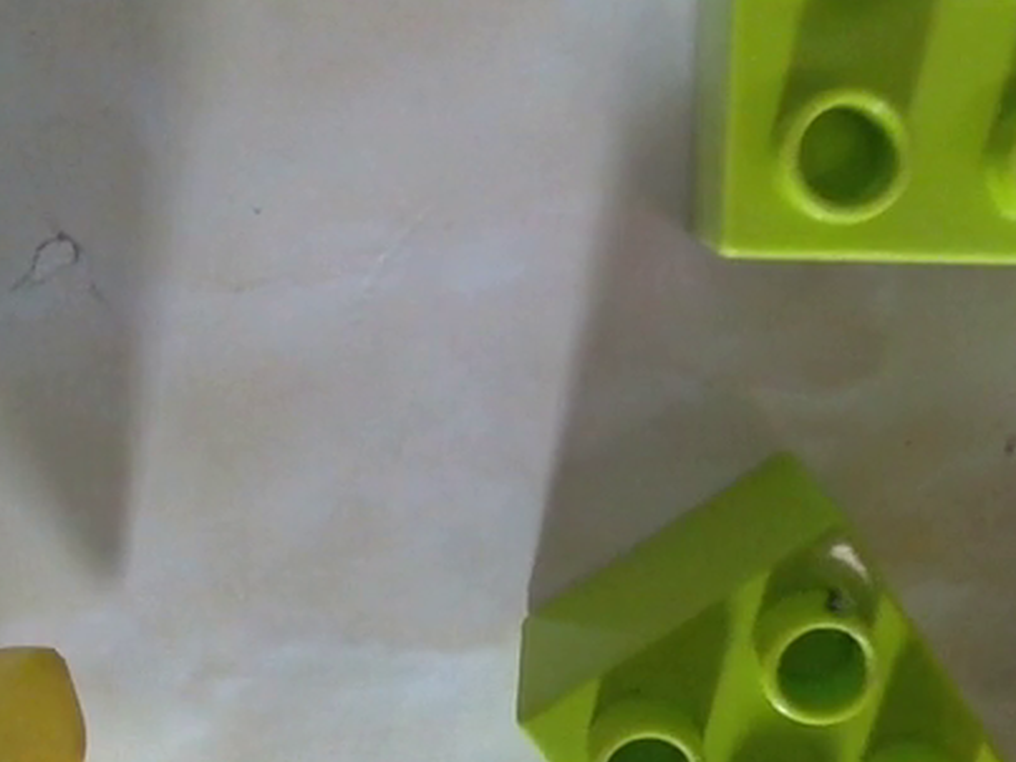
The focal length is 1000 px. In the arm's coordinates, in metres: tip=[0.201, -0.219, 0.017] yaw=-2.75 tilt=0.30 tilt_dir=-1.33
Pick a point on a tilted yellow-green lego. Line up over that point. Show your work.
Tilted yellow-green lego: at (797, 725)
Spot straight below the gripper: (571, 706)
Offset right in the image: about 0.018 m
Offset up in the image: about 0.006 m
Image right, in the arm's axes = (cos(yaw), sin(yaw)) = (cos(-2.75), sin(-2.75)) = (-0.924, -0.382)
Image up, in the arm's axes = (-sin(yaw), cos(yaw)) = (0.382, -0.924)
Move = offset right * image right + offset up * image up = 0.018 * (-0.924, -0.382) + 0.006 * (0.382, -0.924) = (-0.014, -0.012) m
New position = tip + move = (0.201, -0.219) + (-0.014, -0.012) = (0.187, -0.231) m
Length of the move = sqrt((-0.014)^2 + (-0.012)^2) = 0.018 m
Lined up before moving (within 0.02 m)? 0.018 < 0.02, so yes
